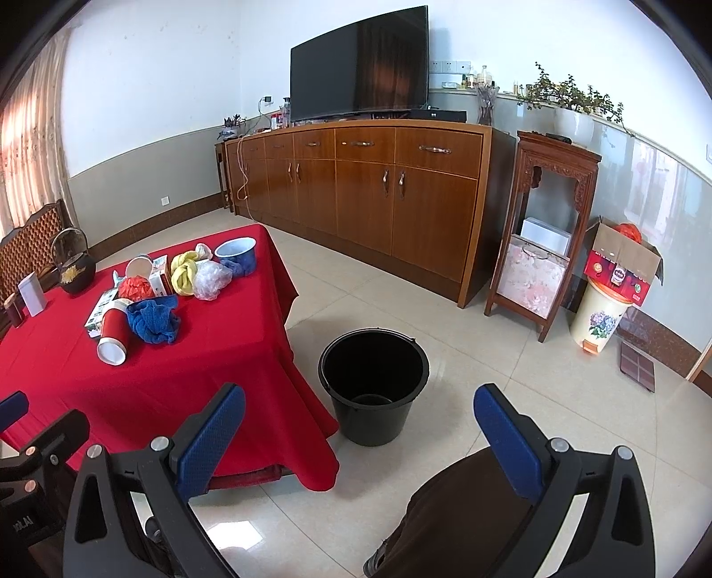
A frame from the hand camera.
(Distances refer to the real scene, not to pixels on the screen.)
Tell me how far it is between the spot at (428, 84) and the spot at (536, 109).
~21.0 in
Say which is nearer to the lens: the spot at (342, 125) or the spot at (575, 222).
The spot at (575, 222) is nearer.
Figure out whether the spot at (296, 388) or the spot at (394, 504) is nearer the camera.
Pretty sure it's the spot at (296, 388).
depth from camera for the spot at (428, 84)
Estimated at 38.8 in.
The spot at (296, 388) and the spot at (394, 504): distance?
Just about 16.0 in.
